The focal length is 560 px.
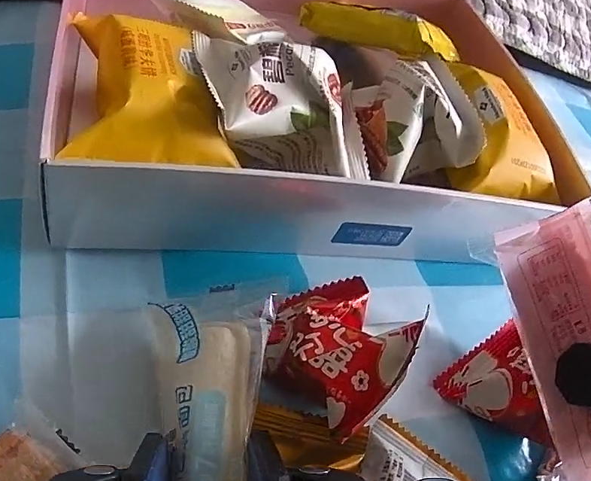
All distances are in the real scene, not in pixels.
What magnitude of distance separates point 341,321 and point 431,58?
6.23 inches

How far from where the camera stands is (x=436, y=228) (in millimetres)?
232

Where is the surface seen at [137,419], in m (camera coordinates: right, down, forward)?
(-0.052, 0.060, 0.176)

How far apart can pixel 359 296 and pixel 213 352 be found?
2.78 inches

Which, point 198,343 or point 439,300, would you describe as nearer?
point 198,343

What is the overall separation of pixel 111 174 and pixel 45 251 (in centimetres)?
5.2

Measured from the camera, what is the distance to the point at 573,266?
170 millimetres

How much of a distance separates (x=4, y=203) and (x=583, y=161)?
14.37 inches

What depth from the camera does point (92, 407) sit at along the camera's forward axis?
0.568 feet

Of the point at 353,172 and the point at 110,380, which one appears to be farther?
the point at 353,172

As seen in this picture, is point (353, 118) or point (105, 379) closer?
point (105, 379)

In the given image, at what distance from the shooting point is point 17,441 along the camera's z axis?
5.57 inches

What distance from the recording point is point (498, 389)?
7.98 inches

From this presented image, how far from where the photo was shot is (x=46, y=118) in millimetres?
175

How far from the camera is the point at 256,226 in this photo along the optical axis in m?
0.212

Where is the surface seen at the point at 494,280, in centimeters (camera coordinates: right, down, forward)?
(9.7, 1.7, 26.1)

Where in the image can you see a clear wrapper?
(204, 430)

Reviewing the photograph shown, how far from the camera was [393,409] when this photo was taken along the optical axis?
20.2 centimetres
